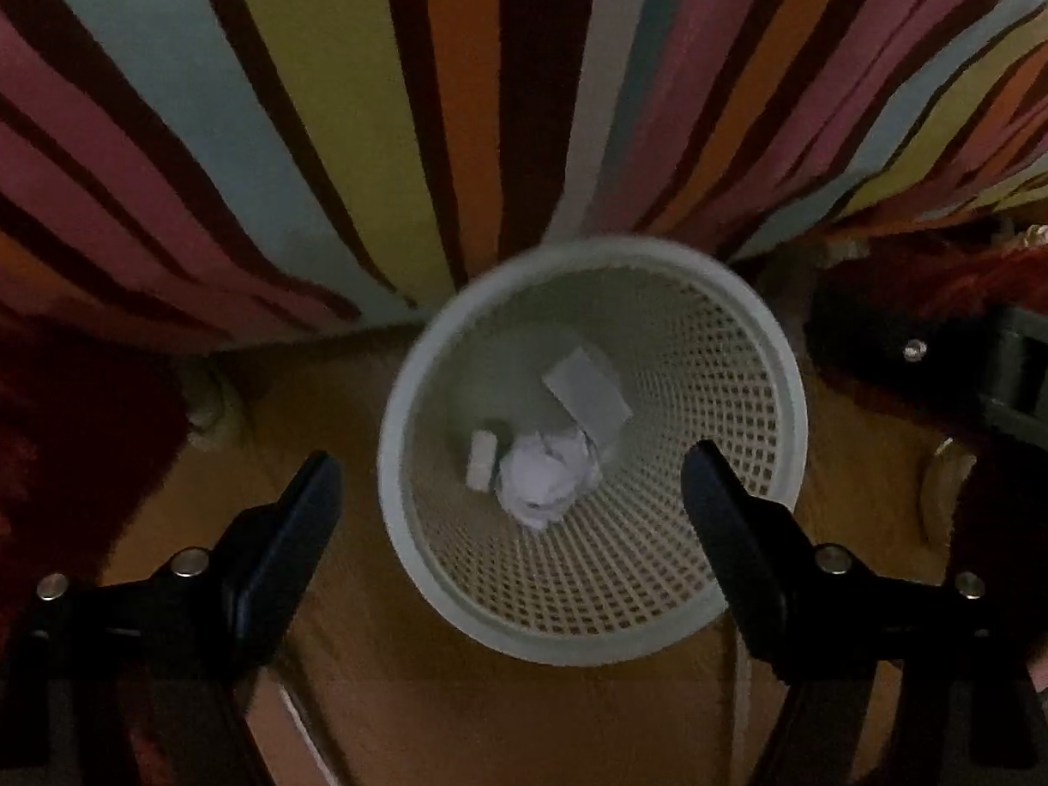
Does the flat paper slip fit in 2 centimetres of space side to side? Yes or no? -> No.
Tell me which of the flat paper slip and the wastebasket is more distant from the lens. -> The flat paper slip.
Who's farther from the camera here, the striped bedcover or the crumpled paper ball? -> The crumpled paper ball.
